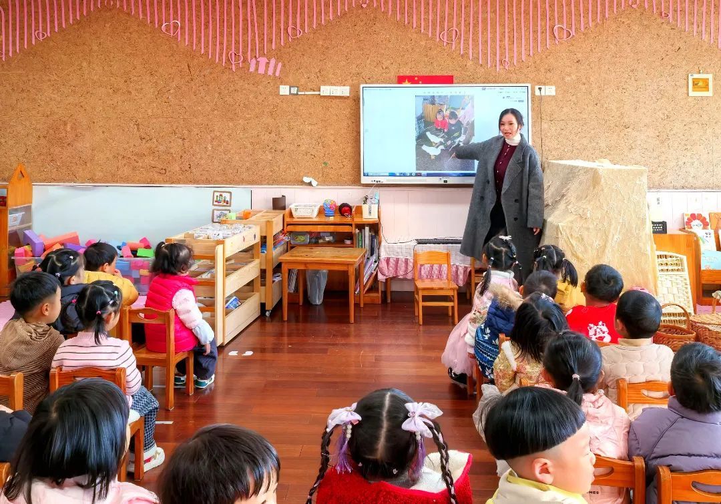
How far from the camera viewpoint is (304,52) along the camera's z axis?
6.71 m

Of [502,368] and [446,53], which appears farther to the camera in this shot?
[446,53]

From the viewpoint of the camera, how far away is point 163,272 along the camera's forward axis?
4.09 m

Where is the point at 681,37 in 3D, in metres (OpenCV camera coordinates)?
(2.86, -1.91, 6.50)

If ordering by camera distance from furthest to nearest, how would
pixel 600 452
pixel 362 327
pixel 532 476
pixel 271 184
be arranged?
pixel 271 184 > pixel 362 327 > pixel 600 452 > pixel 532 476

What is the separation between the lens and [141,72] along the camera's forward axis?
6812 millimetres

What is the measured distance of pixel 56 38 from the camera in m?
6.83

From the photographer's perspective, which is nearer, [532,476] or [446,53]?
[532,476]

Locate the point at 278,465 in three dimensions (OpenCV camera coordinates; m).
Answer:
(-0.14, 0.37, 1.27)

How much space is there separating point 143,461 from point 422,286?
3086 mm

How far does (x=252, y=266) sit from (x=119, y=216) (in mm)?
2065

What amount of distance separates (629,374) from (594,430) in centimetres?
56

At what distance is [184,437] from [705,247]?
15.5 ft

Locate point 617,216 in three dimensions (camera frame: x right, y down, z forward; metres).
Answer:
(1.66, -0.23, 4.71)

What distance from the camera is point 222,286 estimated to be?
4867mm

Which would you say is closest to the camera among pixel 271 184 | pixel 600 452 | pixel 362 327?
pixel 600 452

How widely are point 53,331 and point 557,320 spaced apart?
2044 millimetres

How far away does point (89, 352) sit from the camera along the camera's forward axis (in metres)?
2.95

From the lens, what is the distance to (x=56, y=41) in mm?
6840

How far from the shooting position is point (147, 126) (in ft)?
22.5

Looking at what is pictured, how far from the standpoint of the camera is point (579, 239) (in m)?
4.73

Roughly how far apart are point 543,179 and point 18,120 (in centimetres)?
489

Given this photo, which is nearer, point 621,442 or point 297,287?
point 621,442
